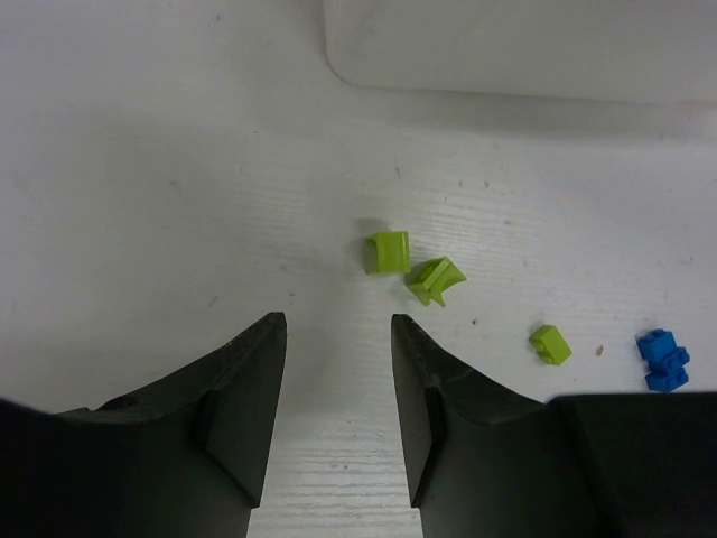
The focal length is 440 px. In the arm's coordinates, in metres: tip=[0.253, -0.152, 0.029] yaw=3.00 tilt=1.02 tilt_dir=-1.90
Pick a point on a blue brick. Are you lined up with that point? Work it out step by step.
Blue brick: at (658, 381)
Going straight down, the gripper lands at: (327, 323)
Error right in the picture: about 0.166 m
Error up in the picture: about -0.031 m
Picture right, in the arm's axes = (cos(yaw), sin(yaw)) = (cos(3.00), sin(3.00)) = (-0.990, 0.141)
Picture up, in the arm's axes = (-sin(yaw), cos(yaw)) = (-0.141, -0.990)
Move = error right * picture right + error up * picture up = 0.166 * (-0.990, 0.141) + (-0.031) * (-0.141, -0.990) = (-0.160, 0.054) m
Target = tip + move = (0.253, -0.152) + (-0.160, 0.054) = (0.093, -0.098) m
Distance to move = sqrt((-0.160)^2 + 0.054^2) = 0.169 m
Lined up (within 0.02 m)? 0.169 >= 0.02, so no
